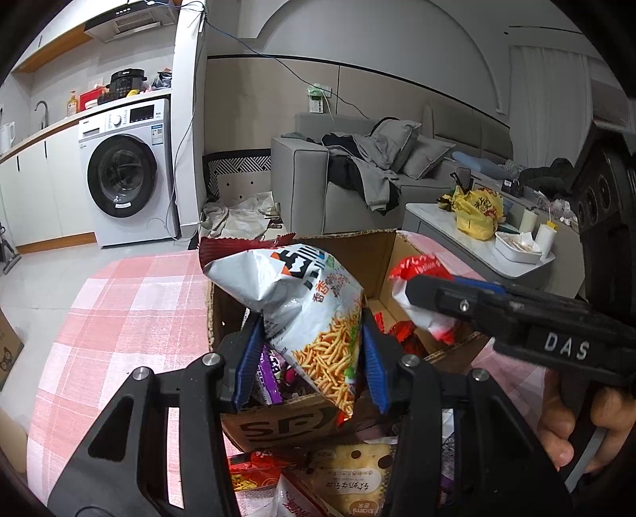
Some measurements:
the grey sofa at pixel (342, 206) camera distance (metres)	1.85
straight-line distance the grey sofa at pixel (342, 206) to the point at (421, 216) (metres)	0.71
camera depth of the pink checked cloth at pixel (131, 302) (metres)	0.36
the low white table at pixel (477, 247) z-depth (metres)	0.96
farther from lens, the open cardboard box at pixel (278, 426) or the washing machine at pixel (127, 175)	washing machine
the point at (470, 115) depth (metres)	2.64
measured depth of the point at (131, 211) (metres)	1.54
